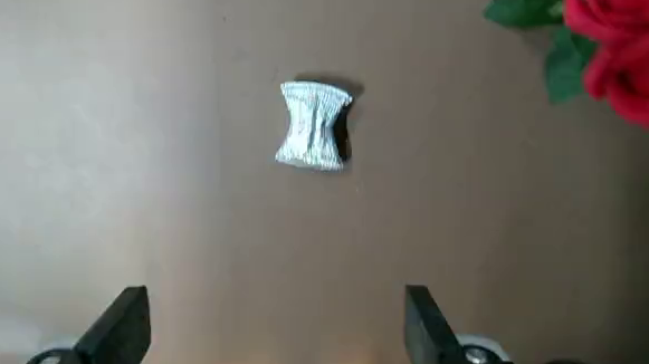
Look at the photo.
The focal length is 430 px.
1. I need to line up with the silver sponge cloth at (316, 104). How far sideways? No need to be exact.
That's 0.02 m right.
2. What's the along-axis gap between the gripper tips and the silver sponge cloth at (316, 104)? No need to be exact.
Still 0.43 m.
3. In the wrist camera's image, what's the vertical gap between the silver sponge cloth at (316, 104) and the gripper's pointing direction? No need to be exact.
Just 0.05 m up.
